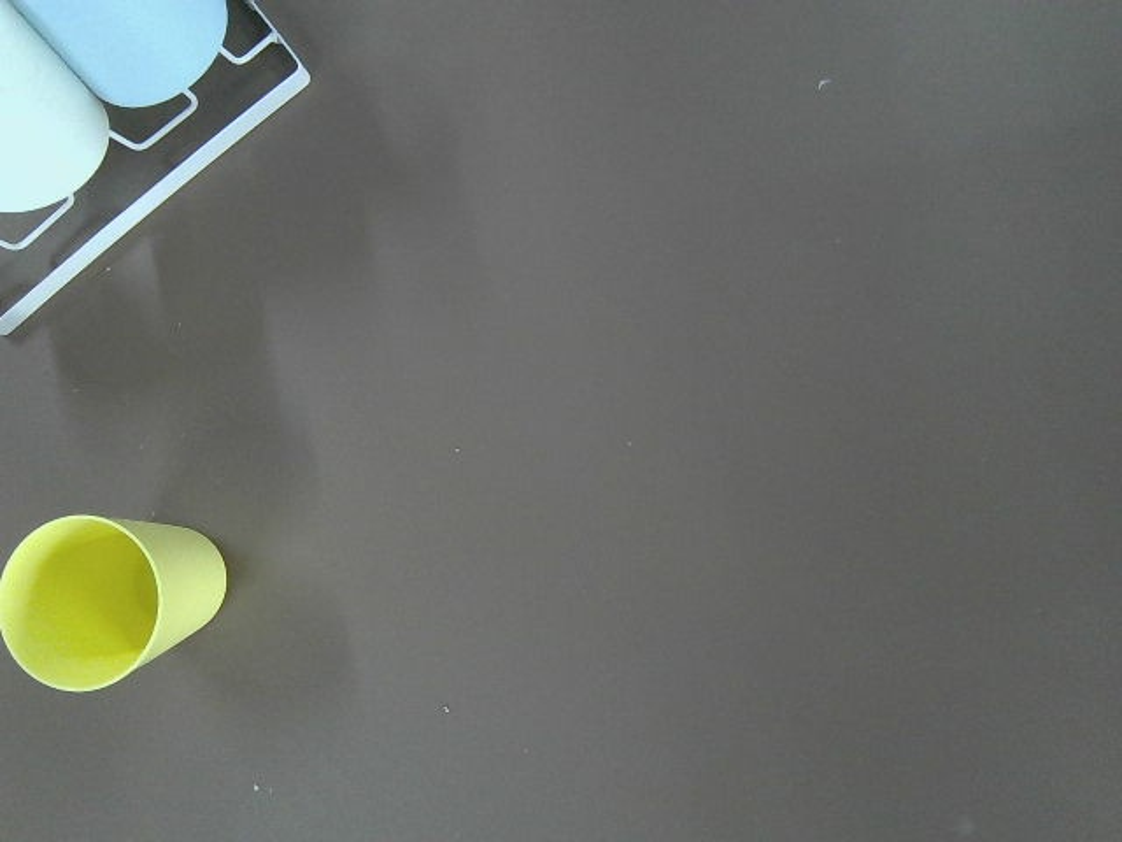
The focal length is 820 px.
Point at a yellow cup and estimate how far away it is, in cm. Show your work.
Location: (99, 592)
Endpoints: (113, 520), (113, 683)
Apparent size = 683 - 520 = 163 px
Real size ≈ 7.7 cm
Distance = focal length × real size / apparent size = 820 × 7.7 / 163 = 38.7 cm
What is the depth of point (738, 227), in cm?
42.4
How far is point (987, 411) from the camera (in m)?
0.409
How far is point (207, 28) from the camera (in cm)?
35.9
